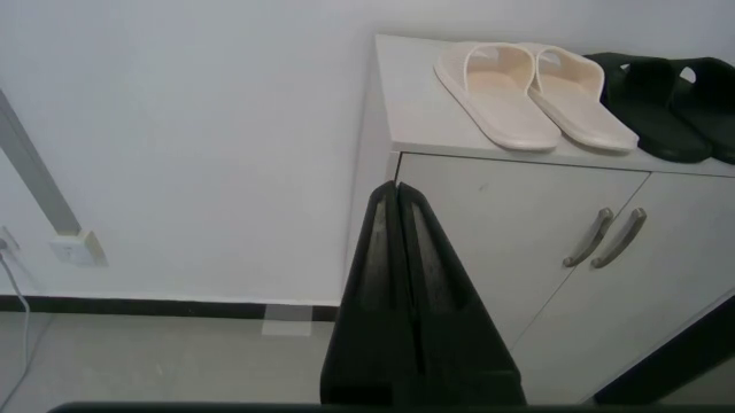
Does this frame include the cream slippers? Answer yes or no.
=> Yes
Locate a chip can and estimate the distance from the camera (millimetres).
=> I don't see the chip can anywhere in the frame.
